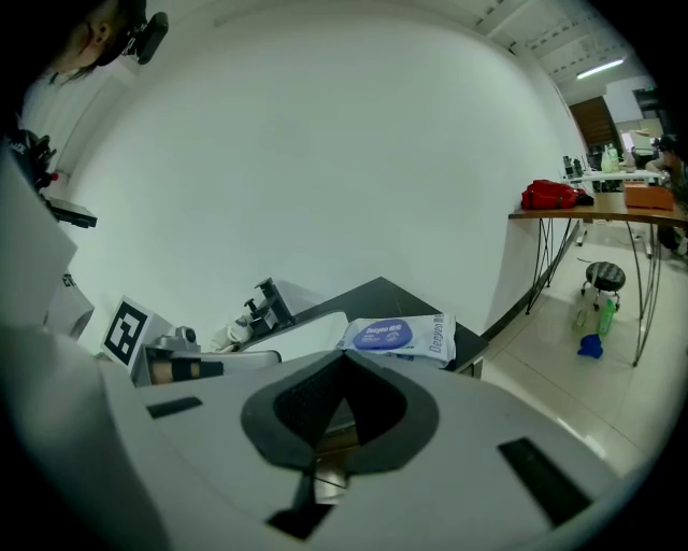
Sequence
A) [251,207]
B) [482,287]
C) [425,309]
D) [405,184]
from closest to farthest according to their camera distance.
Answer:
[425,309], [251,207], [405,184], [482,287]

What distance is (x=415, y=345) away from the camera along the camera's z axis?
0.697ft

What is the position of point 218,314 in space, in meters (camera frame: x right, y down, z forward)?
(-0.523, 0.172, 0.563)

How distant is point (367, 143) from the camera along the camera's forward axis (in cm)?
55.6

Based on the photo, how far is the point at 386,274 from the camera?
653 millimetres

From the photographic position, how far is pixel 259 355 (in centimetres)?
13.7

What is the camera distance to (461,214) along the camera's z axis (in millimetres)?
666

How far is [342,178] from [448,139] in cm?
62.0

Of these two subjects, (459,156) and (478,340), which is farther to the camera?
(459,156)

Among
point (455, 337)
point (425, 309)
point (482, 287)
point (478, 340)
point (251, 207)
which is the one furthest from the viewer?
point (482, 287)

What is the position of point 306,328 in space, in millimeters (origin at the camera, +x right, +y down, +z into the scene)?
(-130, 190, 530)

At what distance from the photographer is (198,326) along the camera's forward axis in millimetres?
555

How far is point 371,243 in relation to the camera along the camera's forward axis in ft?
2.047

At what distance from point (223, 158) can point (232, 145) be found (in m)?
0.062

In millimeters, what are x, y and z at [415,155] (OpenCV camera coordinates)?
(310, -519, 590)

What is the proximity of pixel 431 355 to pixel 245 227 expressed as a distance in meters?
0.655

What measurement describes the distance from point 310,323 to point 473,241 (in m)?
0.863

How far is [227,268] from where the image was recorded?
0.546 m

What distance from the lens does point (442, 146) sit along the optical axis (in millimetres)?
599

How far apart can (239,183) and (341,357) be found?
0.672 metres

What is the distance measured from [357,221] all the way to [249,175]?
0.440 metres

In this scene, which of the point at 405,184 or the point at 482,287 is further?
the point at 482,287

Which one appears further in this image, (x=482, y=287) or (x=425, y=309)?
(x=482, y=287)
